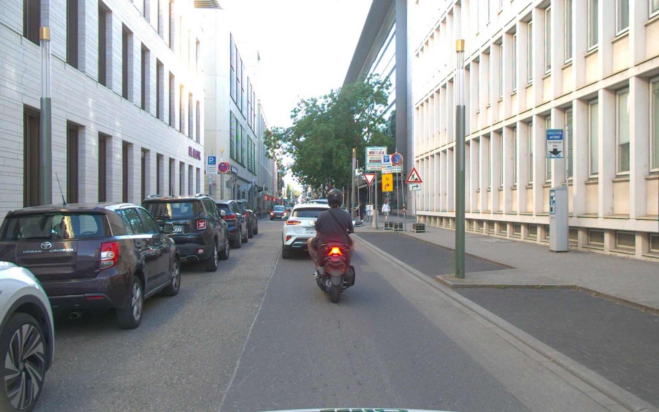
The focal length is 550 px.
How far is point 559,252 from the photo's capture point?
47.6ft

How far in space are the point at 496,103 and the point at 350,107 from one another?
3192cm

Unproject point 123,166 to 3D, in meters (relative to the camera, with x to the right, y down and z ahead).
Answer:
(-8.05, -1.33, 21.10)

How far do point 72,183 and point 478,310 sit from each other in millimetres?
13041

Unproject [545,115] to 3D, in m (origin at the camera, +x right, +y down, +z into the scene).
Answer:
(6.59, -2.61, 17.36)

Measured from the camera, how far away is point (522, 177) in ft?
61.3

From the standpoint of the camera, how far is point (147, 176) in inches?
936

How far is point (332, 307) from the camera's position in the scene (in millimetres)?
8419

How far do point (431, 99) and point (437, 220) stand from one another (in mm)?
6625

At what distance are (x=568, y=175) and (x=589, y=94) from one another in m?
2.53

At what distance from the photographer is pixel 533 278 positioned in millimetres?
10408

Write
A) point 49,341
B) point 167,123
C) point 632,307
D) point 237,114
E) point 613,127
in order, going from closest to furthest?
point 49,341 < point 632,307 < point 613,127 < point 167,123 < point 237,114

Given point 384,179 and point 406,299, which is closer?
point 406,299

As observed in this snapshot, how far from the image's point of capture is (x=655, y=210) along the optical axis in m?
11.9

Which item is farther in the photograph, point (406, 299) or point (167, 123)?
point (167, 123)

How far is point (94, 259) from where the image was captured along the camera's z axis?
6.35 m

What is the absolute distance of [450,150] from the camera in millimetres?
27758

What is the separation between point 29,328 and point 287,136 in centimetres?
5025

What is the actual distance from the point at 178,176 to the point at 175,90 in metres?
4.24

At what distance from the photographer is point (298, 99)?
5482 centimetres

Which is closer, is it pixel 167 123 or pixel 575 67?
pixel 575 67

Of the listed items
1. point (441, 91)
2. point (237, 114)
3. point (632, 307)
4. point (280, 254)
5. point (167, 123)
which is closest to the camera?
point (632, 307)

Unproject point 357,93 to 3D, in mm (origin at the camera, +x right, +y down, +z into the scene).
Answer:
(2049, -9373, 50058)
